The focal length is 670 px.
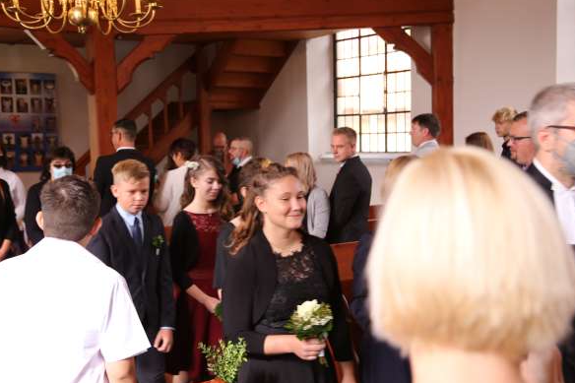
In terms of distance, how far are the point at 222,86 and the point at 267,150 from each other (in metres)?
1.58

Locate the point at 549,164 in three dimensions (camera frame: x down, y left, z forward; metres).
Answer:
(-0.10, -1.00, 2.54)

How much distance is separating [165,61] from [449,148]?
41.8 feet

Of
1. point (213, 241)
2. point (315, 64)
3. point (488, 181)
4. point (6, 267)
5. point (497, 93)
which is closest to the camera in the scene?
point (488, 181)

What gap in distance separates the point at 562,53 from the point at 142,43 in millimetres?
5196

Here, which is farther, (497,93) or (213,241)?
(497,93)

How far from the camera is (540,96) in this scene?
2.59 metres

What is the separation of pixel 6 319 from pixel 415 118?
4.92 metres

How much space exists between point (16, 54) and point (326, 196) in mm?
8515

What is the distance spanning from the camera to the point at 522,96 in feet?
26.8

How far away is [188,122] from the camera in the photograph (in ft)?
40.8

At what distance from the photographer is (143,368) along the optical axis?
377cm

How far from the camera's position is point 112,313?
2.24 metres

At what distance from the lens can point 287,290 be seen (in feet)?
9.30

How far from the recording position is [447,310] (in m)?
1.10

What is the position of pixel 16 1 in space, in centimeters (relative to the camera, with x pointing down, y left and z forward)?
(-140, 199, 492)

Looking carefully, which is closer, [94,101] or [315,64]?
[94,101]

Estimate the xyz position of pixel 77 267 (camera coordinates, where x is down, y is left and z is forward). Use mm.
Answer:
(250, 693, 2209)

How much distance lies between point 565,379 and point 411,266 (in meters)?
1.62

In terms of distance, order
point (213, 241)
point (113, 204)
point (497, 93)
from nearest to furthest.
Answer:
point (213, 241), point (113, 204), point (497, 93)

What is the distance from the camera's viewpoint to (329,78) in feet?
39.5

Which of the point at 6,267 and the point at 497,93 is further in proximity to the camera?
the point at 497,93

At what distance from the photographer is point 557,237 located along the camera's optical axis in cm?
110
